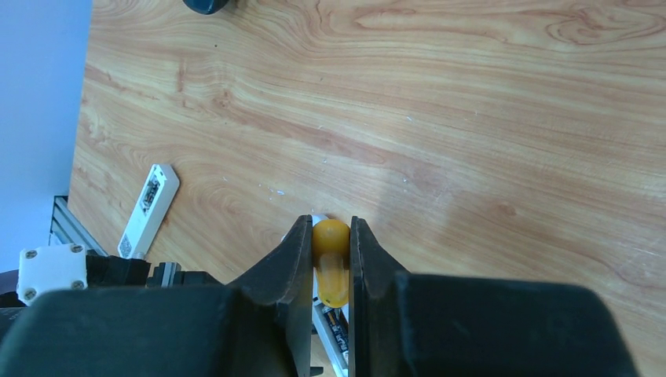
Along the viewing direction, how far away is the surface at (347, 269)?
12.5 centimeters
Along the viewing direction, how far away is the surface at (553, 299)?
3.3 centimeters
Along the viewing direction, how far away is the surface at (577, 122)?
16.8 centimeters
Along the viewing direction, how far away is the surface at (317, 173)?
26.8 centimeters
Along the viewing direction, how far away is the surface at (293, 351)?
6.6 centimeters
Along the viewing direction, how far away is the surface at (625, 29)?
15.8 centimeters
